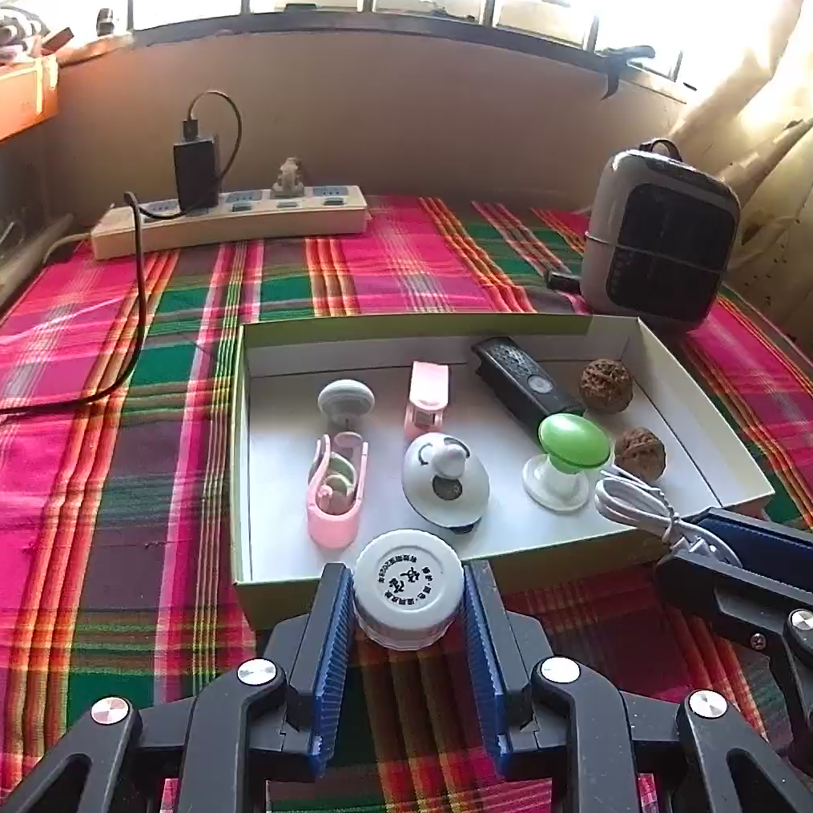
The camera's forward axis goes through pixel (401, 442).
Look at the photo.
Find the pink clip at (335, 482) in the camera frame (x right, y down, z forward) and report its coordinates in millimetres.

-28, 13, 196

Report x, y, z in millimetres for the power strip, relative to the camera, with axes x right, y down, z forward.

-68, -211, 388

